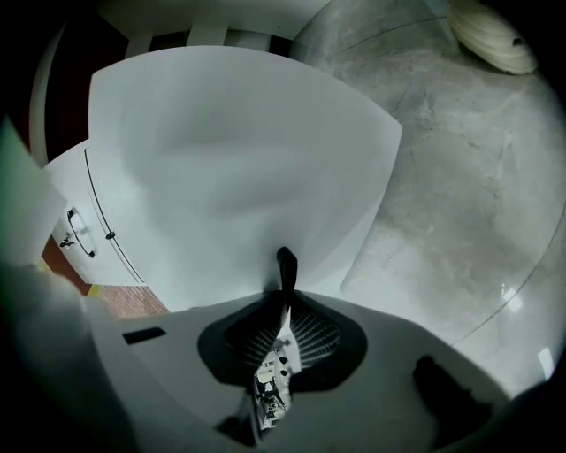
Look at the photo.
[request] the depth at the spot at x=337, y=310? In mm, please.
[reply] Along the camera's viewing axis, the spot at x=337, y=310 is 69 mm out.
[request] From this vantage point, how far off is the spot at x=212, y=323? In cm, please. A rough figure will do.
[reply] Relative to the camera, the spot at x=212, y=323 sits at a depth of 5 cm.
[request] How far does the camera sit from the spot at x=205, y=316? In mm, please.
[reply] From the lens, the spot at x=205, y=316 is about 57 mm away.
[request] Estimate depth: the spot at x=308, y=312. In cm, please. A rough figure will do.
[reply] The spot at x=308, y=312 appears at a camera distance of 8 cm.
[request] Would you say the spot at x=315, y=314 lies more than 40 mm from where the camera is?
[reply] Yep
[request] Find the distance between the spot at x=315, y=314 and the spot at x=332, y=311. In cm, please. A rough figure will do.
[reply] The straight-line distance between the spot at x=315, y=314 and the spot at x=332, y=311 is 1 cm.
